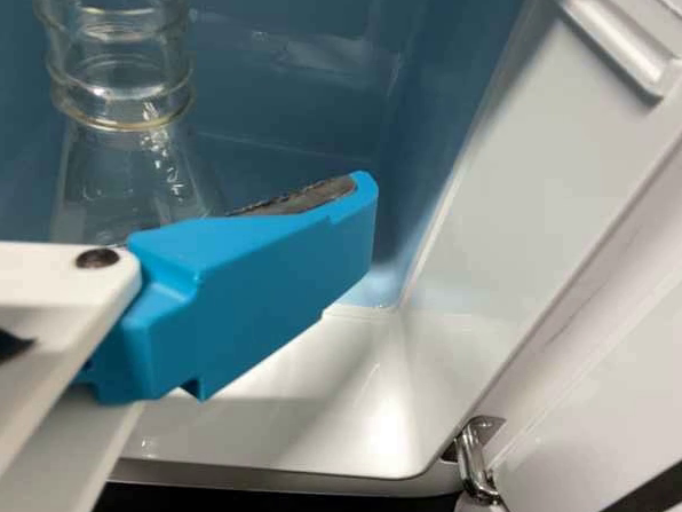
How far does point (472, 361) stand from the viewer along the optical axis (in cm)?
15.8

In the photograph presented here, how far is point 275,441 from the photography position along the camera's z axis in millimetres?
193

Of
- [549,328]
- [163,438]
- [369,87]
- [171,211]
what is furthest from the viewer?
[369,87]

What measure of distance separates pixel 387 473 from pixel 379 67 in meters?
0.215

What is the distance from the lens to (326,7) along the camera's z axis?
0.266 meters

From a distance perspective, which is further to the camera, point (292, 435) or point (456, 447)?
point (292, 435)

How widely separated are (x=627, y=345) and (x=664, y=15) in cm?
6.8

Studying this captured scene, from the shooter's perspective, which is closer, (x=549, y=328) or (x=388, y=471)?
(x=549, y=328)

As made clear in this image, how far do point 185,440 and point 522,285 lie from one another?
13.4 cm

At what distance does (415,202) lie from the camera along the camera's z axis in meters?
0.234

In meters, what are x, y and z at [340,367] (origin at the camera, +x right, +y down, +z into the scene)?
(0.000, 0.049, 0.221)

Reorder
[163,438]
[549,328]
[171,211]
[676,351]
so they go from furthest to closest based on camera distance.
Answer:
[163,438] → [171,211] → [549,328] → [676,351]

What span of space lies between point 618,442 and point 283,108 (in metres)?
0.251

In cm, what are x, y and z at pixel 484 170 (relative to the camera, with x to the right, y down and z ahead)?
(4.8, -2.9, 16.6)

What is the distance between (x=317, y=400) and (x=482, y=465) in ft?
0.232

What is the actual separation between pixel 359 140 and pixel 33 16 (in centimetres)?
18.5

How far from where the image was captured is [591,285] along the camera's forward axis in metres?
0.117

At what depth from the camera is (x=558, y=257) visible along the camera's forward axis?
11.9 cm

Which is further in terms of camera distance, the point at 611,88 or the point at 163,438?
the point at 163,438

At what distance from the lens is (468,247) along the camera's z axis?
17.2cm

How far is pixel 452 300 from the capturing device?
18.0 cm

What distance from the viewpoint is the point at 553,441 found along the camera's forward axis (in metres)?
0.139

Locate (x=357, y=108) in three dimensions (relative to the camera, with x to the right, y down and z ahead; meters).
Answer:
(0.010, -0.091, 0.306)
